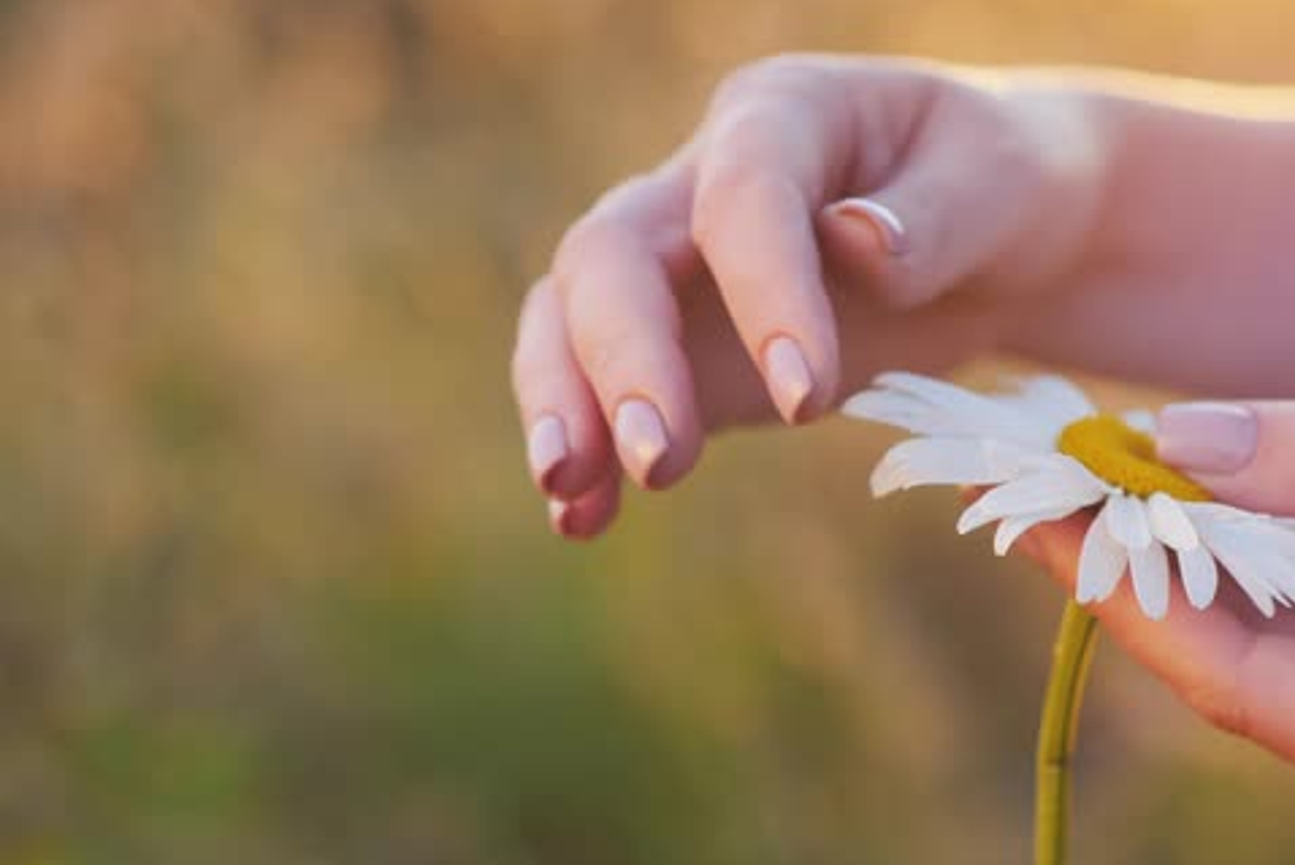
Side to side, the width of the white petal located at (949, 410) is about 0.8 cm.
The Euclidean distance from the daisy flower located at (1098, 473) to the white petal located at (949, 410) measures 2.7 cm.
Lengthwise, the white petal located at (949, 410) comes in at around 3.1 cm.
